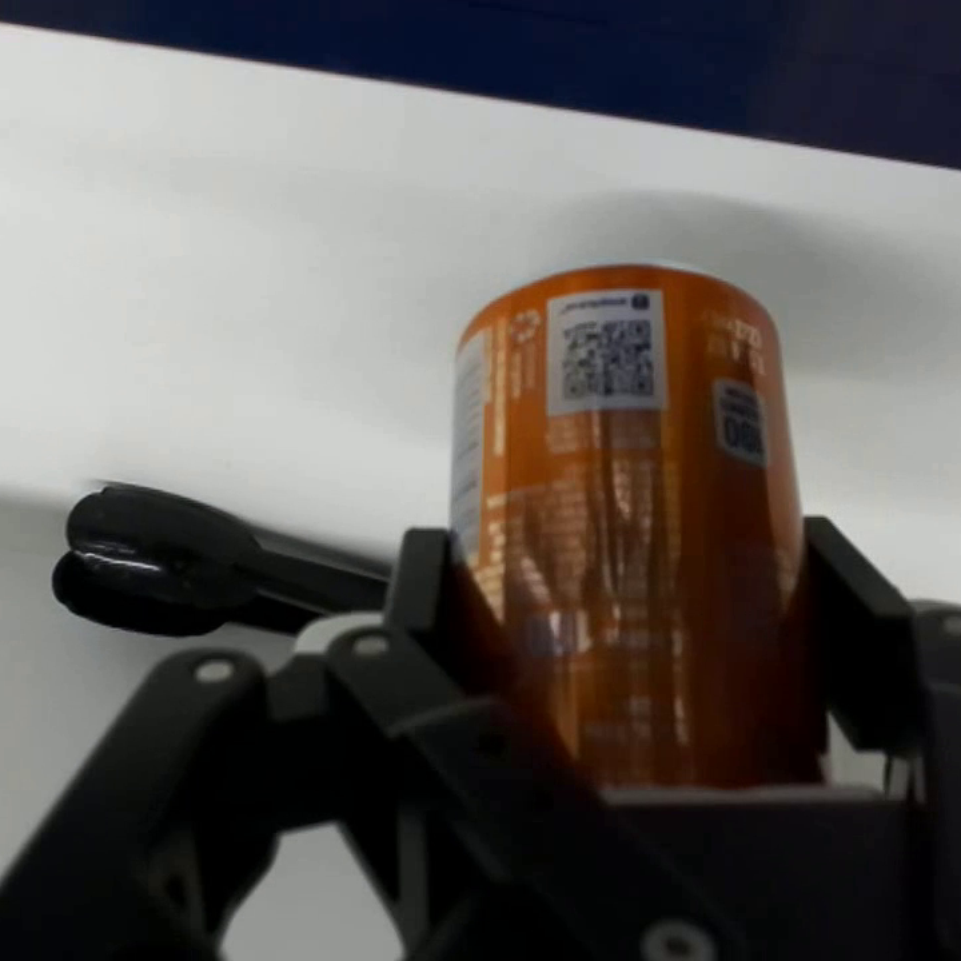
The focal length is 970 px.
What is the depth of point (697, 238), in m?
0.194
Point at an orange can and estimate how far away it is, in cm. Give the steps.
Location: (619, 441)
Opposite edges: (454, 543), (800, 516)
Apparent size = √((800 − 454)² + (543 − 516)²) = 347 px
Actual size ≈ 5.2 cm
Distance = focal length × actual size ÷ apparent size = 970 × 5.2 ÷ 347 = 14.5 cm
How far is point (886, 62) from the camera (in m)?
0.175
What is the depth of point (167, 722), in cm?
10.6
